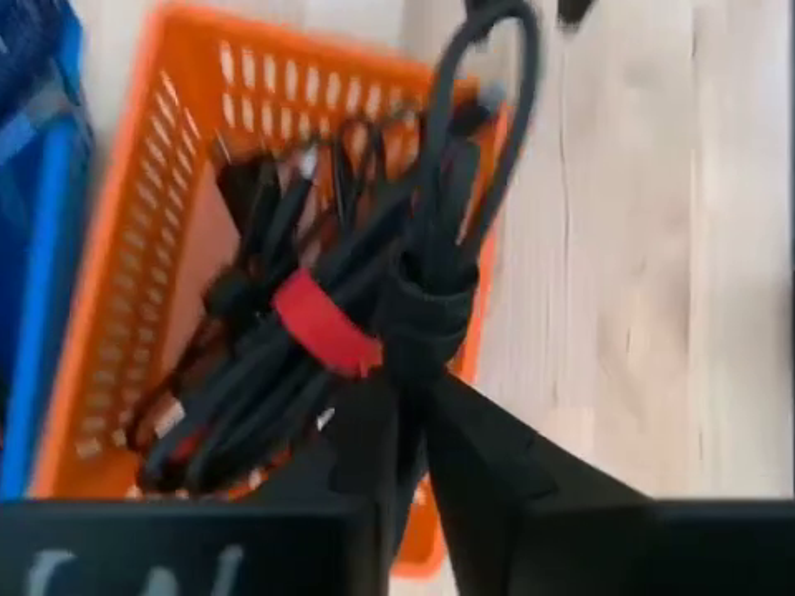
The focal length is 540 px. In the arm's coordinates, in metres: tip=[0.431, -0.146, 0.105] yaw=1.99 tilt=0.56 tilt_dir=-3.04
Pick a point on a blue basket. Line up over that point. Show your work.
Blue basket: at (5, 282)
Spot straight below the gripper: (340, 398)
Offset right in the image ≈ -0.116 m
Offset up in the image ≈ 0.037 m
Image right, in the arm's axes = (cos(yaw), sin(yaw)) = (cos(1.99), sin(1.99)) = (-0.407, 0.913)
Image up, in the arm's axes = (-sin(yaw), cos(yaw)) = (-0.913, -0.407)
Move = offset right × image right + offset up × image up = -0.116 × (-0.407, 0.913) + 0.037 × (-0.913, -0.407) = (0.013, -0.121) m
Goal = tip + move = (0.431, -0.146) + (0.013, -0.121) = (0.444, -0.267) m
Length of the move = √(0.013² + (-0.121)²) = 0.122 m
Lined up before the move (within 0.02 m)? 0.122 ≥ 0.02, so no
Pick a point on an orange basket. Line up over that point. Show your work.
Orange basket: at (245, 81)
Spot straight below the gripper: (340, 398)
Offset right in the image ≈ -0.040 m
Offset up in the image ≈ 0.105 m
Image right, in the arm's axes = (cos(yaw), sin(yaw)) = (cos(1.99), sin(1.99)) = (-0.407, 0.913)
Image up, in the arm's axes = (-sin(yaw), cos(yaw)) = (-0.913, -0.407)
Move = offset right × image right + offset up × image up = -0.040 × (-0.407, 0.913) + 0.105 × (-0.913, -0.407) = (-0.080, -0.079) m
Goal = tip + move = (0.431, -0.146) + (-0.080, -0.079) = (0.351, -0.225) m
Length of the move = √((-0.080)² + (-0.079)²) = 0.112 m
Lined up before the move (within 0.02 m)? 0.112 ≥ 0.02, so no
